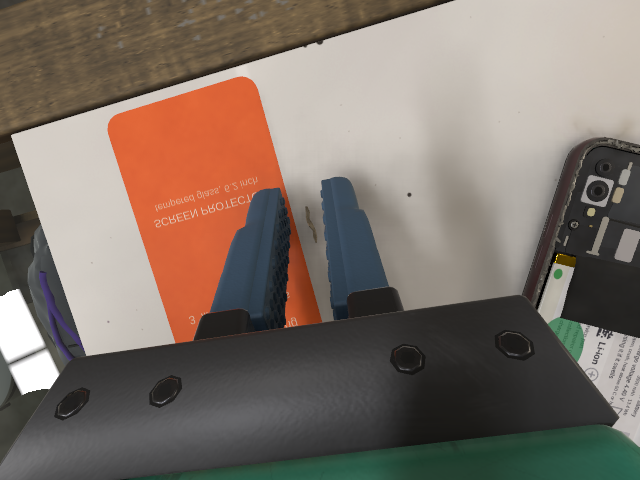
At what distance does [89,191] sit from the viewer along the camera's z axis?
142 mm

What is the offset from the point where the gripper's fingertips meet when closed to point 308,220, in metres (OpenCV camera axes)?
(0.001, 0.005, 0.017)

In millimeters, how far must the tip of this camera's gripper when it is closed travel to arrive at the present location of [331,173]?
24

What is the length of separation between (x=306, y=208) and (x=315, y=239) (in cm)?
1.4

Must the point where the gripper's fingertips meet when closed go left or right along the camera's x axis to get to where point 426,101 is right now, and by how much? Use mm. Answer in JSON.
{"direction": "right", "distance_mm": 49}

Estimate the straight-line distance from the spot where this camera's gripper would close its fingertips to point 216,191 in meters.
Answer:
0.044

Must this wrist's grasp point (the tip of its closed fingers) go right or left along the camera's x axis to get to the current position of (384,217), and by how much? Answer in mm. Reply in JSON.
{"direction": "right", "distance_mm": 33}

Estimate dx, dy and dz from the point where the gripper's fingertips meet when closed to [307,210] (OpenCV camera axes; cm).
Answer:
(0.0, 0.1, 1.6)

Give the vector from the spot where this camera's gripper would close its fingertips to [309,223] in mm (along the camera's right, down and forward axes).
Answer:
(1, 6, 17)

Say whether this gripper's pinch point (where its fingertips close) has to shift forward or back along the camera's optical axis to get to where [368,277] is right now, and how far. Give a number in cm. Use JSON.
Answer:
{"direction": "back", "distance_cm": 5.1}

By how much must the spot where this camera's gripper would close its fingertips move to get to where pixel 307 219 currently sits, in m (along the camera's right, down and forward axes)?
(0.000, 0.005, 0.017)

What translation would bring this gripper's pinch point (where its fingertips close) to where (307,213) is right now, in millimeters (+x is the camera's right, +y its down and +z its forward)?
(0, 2, 16)

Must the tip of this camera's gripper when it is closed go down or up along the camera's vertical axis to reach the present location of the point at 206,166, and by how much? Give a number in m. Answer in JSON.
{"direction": "up", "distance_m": 0.018}

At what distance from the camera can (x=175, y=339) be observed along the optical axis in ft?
0.481

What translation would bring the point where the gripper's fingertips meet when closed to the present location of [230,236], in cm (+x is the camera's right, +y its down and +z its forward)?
(-3.3, 1.2, 2.0)

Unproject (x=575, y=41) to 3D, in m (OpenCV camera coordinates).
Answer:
(0.100, -0.078, 0.126)

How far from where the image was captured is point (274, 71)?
0.436ft

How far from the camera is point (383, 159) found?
134 millimetres
